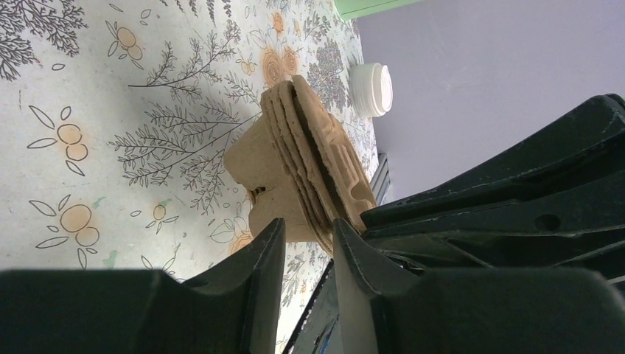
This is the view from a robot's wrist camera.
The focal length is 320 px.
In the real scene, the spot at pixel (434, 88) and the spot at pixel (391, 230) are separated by 61 cm, point to point.
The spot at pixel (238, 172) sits 20 cm from the camera.
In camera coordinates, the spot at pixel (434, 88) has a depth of 68 cm.
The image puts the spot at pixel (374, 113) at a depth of 54 cm.
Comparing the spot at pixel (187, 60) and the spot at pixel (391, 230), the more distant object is the spot at pixel (187, 60).
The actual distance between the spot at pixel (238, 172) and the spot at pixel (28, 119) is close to 10 cm.
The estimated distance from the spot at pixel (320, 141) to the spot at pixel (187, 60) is 11 cm.
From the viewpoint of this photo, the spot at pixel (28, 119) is 12 cm away.
